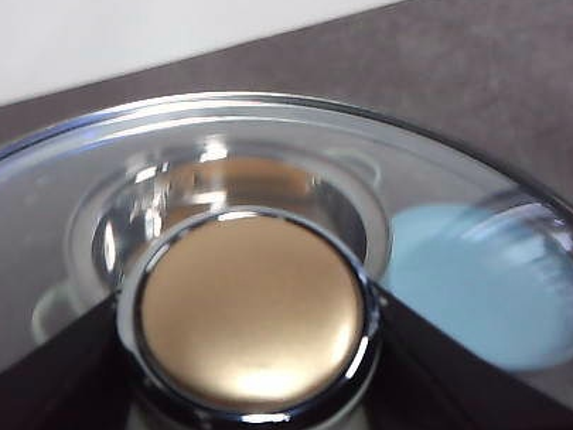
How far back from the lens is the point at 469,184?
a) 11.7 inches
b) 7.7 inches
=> b) 7.7 inches
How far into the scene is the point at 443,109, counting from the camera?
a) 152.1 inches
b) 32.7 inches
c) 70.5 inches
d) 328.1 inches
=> b) 32.7 inches
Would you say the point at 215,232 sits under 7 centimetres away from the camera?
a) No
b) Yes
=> a) No
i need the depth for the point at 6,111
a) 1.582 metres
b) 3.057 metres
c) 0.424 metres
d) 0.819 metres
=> d) 0.819 metres
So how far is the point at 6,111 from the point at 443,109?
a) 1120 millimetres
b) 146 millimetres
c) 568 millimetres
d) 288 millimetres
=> c) 568 millimetres
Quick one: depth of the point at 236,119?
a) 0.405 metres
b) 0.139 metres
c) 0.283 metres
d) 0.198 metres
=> d) 0.198 metres
